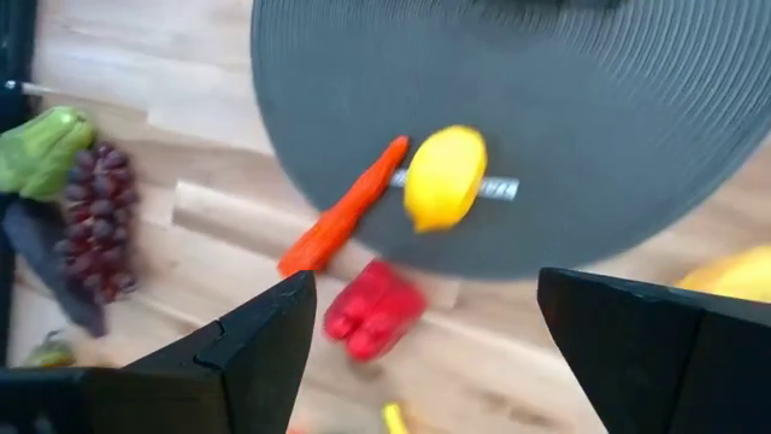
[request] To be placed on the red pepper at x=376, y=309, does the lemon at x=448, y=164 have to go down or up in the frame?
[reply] Down.
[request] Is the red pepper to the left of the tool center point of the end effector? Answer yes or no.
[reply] Yes.
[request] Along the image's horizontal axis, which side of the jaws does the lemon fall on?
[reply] Right.
